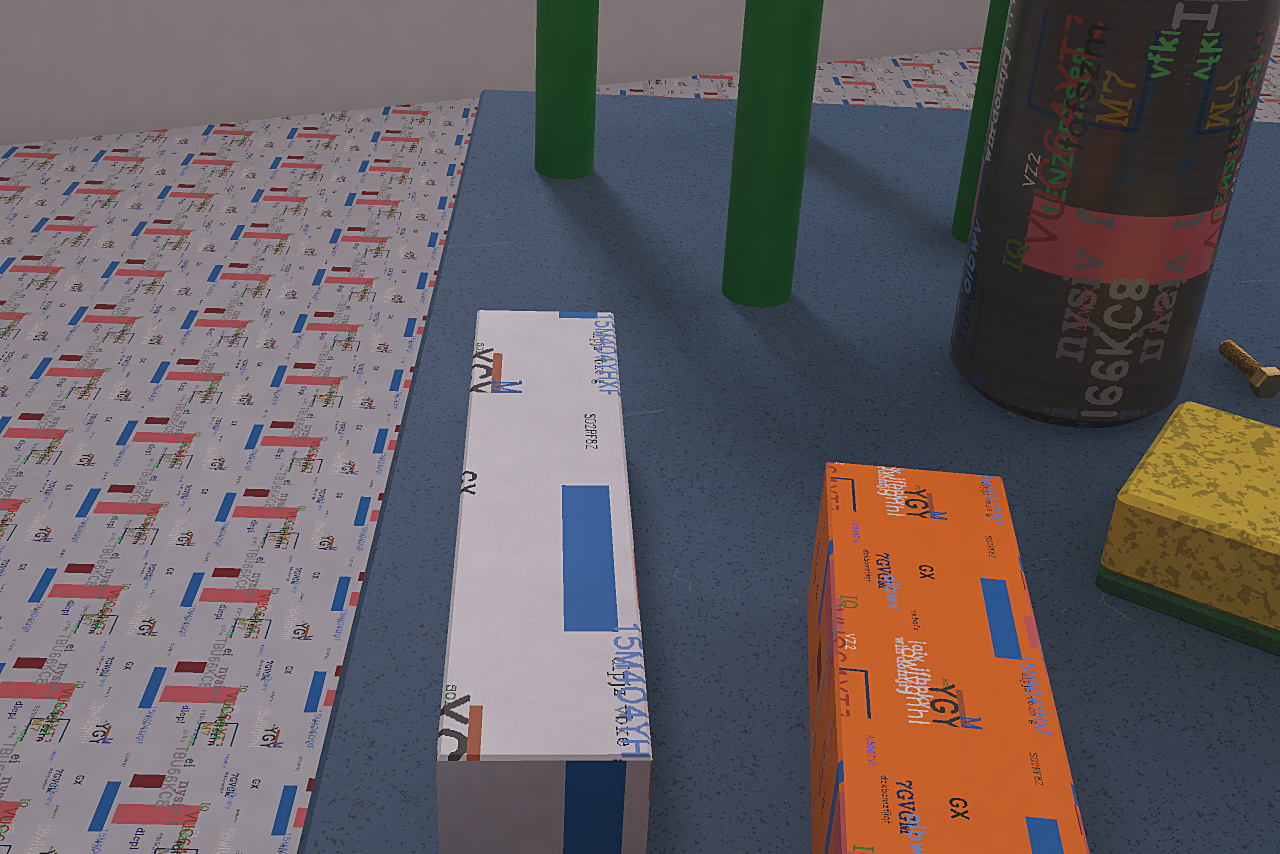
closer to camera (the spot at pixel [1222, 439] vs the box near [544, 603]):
box near [544, 603]
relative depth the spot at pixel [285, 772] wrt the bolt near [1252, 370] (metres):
1.033
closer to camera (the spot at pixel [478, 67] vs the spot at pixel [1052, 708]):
spot at pixel [1052, 708]
